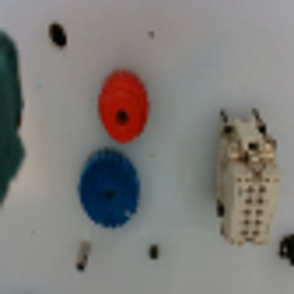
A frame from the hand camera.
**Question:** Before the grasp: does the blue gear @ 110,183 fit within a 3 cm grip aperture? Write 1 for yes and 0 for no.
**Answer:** 0

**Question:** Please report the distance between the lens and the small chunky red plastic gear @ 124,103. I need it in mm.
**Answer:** 281 mm

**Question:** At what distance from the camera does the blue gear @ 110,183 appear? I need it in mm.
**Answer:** 323 mm

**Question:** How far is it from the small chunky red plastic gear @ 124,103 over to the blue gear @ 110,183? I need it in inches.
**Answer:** 4.1 in

